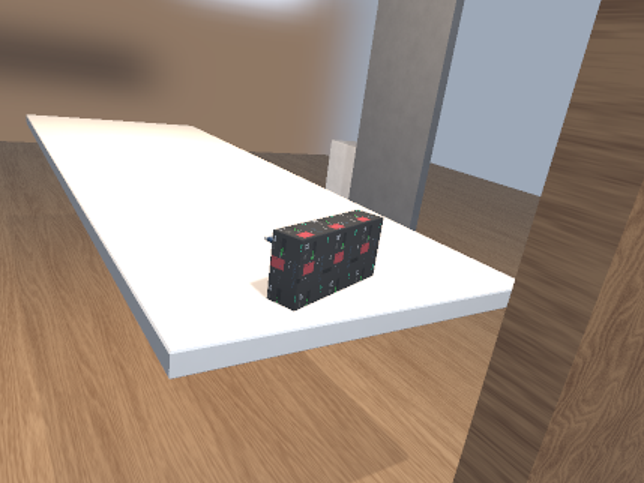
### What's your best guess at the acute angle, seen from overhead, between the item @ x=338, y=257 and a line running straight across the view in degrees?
53°

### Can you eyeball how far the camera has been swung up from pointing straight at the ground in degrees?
72°

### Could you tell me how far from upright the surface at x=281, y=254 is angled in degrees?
0°

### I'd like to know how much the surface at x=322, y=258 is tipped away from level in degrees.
90°

